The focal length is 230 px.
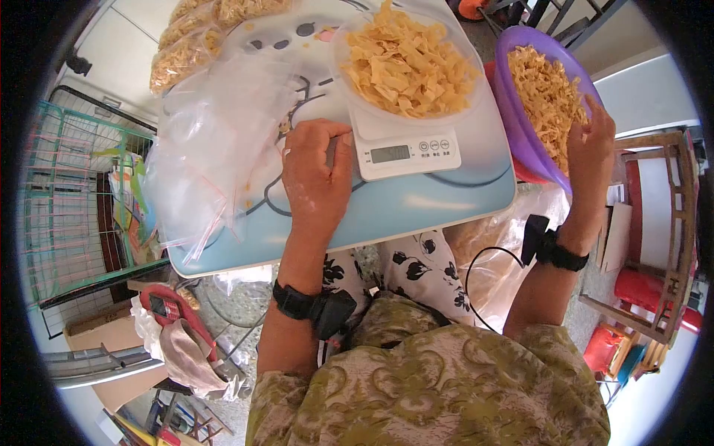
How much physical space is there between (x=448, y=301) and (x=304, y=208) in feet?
0.952

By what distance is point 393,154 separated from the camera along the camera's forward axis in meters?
0.271

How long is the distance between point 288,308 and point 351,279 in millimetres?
142

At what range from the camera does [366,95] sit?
19.1 centimetres

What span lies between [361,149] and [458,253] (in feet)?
1.133

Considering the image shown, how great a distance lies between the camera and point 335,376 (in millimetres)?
215

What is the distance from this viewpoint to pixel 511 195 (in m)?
0.308

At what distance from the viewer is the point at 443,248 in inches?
14.97

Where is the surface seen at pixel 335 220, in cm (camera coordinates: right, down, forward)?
(-3.2, -0.2, 23.9)

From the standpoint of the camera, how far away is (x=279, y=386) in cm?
21.8

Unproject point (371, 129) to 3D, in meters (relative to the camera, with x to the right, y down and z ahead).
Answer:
(0.006, -0.104, 0.239)

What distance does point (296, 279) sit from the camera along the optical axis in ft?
0.803

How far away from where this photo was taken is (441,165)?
275 mm

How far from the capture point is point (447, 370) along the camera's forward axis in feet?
0.623

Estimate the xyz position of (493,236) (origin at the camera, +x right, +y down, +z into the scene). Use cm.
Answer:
(29.1, 3.0, 46.8)

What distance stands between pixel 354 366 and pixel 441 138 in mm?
301

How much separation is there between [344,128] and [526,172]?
0.384 m
